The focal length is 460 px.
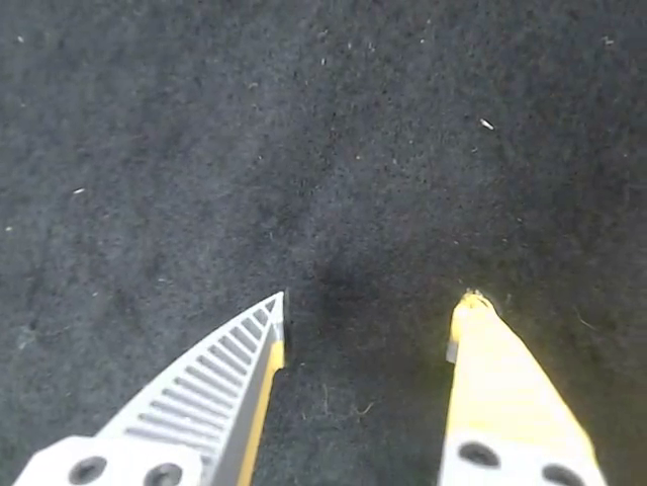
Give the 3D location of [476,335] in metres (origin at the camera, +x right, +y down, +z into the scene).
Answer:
(0.039, 0.023, 0.110)

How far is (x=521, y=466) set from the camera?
70mm

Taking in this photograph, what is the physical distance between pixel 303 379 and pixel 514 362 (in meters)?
0.07

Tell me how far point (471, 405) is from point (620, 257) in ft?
0.28

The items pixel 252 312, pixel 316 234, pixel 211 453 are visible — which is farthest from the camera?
pixel 316 234

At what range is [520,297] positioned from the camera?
0.456 ft

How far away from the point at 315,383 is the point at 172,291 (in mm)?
52

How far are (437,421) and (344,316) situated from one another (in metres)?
0.04

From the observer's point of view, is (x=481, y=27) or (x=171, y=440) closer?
(x=171, y=440)

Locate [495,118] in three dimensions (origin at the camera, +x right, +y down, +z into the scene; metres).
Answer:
(0.053, -0.034, 0.133)

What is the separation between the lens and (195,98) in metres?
0.13

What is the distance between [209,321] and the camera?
0.460 ft

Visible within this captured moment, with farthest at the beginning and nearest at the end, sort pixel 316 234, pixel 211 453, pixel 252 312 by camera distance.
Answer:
pixel 316 234 > pixel 252 312 > pixel 211 453

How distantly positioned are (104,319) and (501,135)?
0.428ft

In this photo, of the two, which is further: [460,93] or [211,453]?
[460,93]

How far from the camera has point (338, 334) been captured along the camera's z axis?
140 mm

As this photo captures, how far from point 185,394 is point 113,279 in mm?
63

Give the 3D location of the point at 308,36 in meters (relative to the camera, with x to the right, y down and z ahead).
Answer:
(-0.001, -0.057, 0.131)

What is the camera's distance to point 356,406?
0.14 meters

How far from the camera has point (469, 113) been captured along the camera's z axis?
0.438 feet

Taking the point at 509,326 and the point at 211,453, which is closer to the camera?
the point at 211,453

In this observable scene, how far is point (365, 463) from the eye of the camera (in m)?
0.14

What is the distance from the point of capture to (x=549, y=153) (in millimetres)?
134
